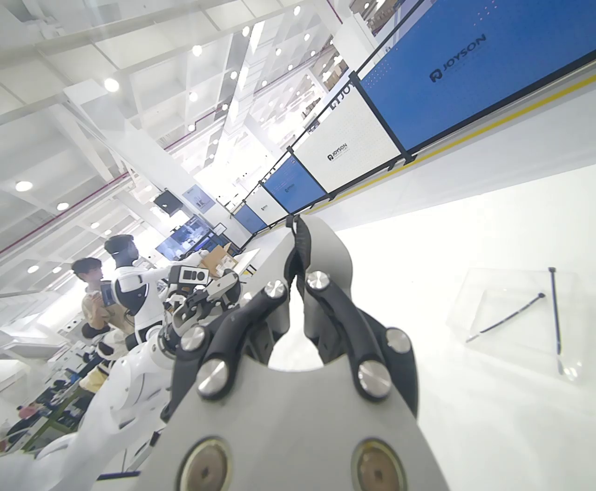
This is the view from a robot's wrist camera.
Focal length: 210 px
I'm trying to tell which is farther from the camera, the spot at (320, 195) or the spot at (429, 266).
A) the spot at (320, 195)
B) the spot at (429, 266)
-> A)
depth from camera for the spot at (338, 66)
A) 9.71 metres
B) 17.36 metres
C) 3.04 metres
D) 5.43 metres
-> D)
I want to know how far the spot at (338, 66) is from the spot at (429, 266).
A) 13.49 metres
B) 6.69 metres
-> B)
